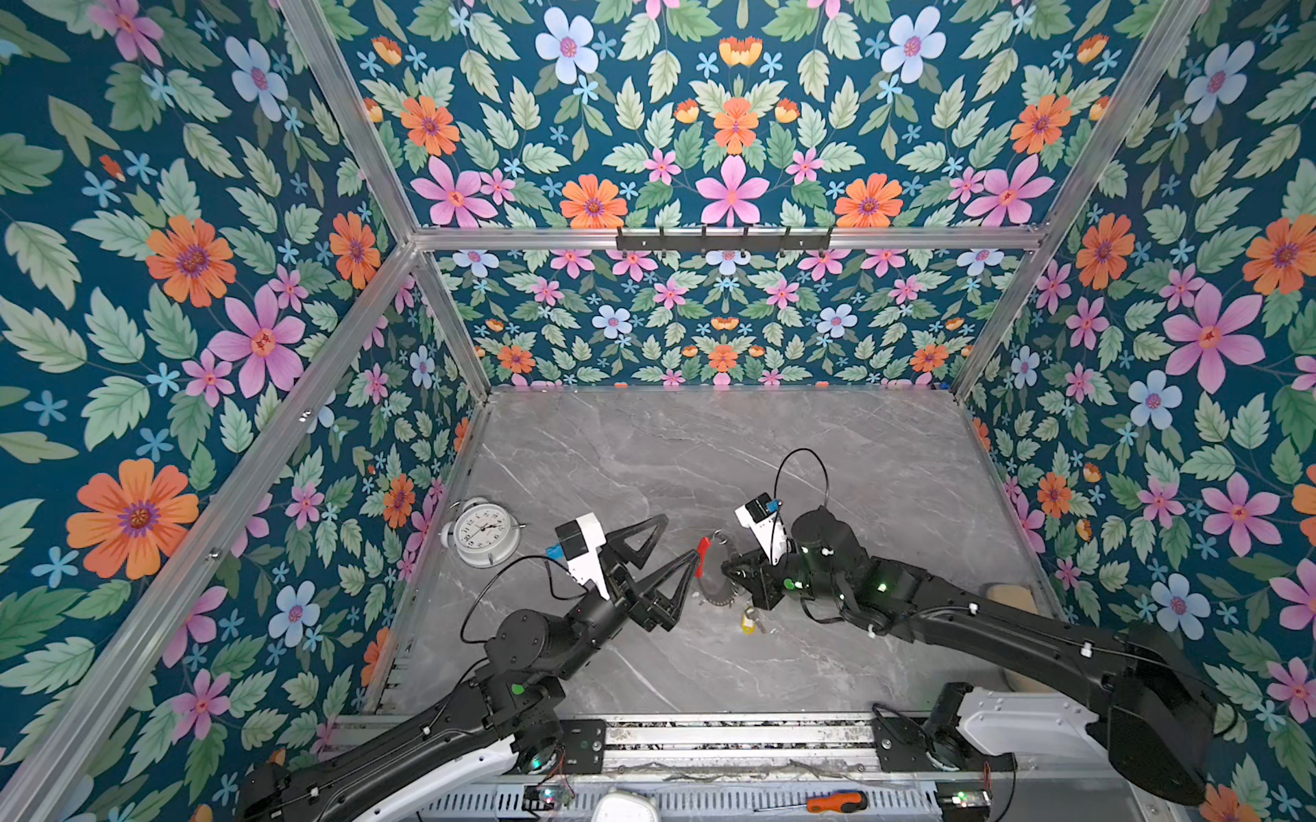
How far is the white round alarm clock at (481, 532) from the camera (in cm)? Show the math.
Real span ≈ 12.1 cm
Opposite edges: (470, 564), (492, 501)
Apparent span = √((492 - 470)² + (564 - 501)²) = 67 px
Focal length ≈ 500 px
Distance from the camera = focal length × real span / apparent span = 500 × 12.1 / 67 = 90.3 cm
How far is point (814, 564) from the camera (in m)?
0.613
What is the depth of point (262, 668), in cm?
66.4
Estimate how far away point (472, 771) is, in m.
0.592
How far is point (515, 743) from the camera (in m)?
0.627
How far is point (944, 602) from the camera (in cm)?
54.1
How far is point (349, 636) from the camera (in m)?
0.821
